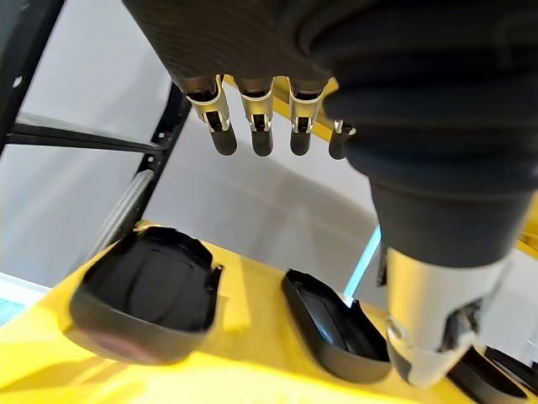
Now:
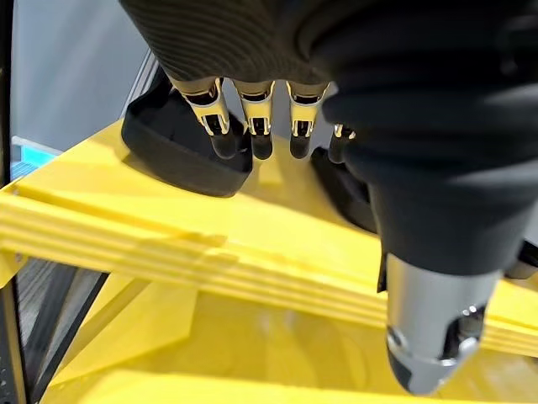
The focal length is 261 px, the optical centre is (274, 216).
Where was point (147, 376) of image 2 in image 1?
out of view
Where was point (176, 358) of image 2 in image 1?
out of view
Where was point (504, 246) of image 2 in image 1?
on the gripper
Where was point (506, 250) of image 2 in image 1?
on the gripper
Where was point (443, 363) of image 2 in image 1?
on the gripper
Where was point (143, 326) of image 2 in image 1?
out of view
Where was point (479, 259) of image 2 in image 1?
on the gripper
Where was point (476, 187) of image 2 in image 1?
on the gripper
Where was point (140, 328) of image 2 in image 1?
out of view
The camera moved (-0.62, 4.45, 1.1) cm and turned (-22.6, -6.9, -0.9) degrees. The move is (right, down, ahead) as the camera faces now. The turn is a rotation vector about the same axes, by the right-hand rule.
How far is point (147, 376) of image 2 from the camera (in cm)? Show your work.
Match in image 1: out of view, so can't triangulate
Depth by eye ≈ 35.5 cm
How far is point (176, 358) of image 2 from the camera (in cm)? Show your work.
Match in image 1: out of view, so can't triangulate
Depth by eye ≈ 38.8 cm
